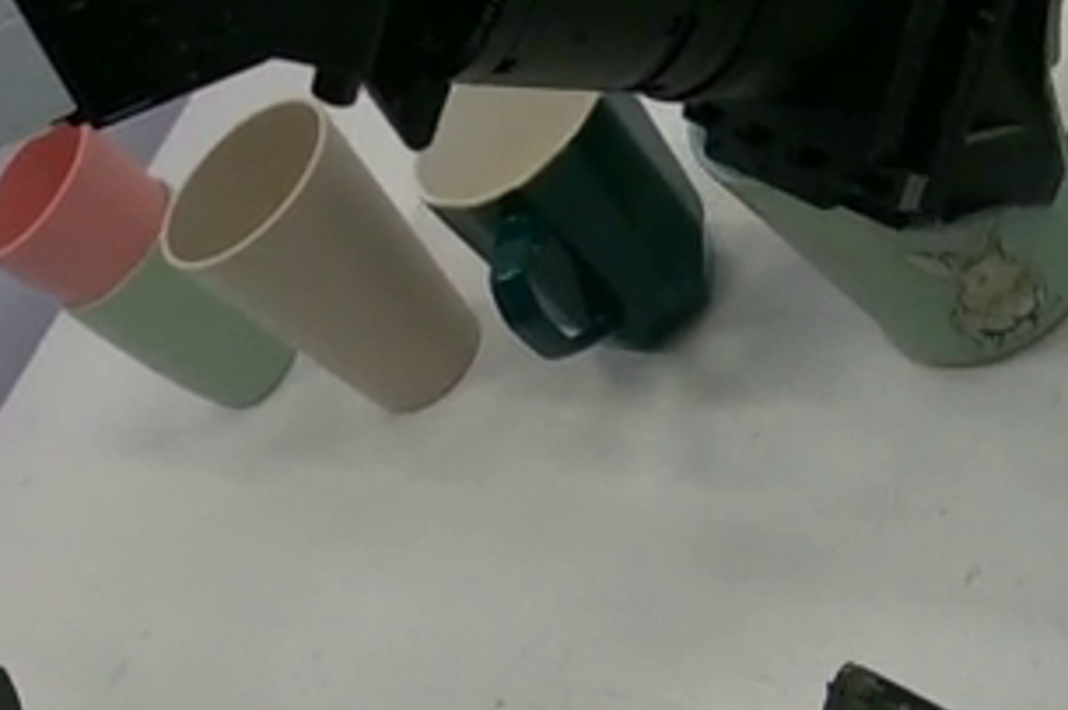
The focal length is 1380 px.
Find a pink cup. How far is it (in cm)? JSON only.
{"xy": [71, 215], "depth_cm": 59.9}
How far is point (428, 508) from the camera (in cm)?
57.7
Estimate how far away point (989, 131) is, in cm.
34.2
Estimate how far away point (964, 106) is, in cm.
32.8
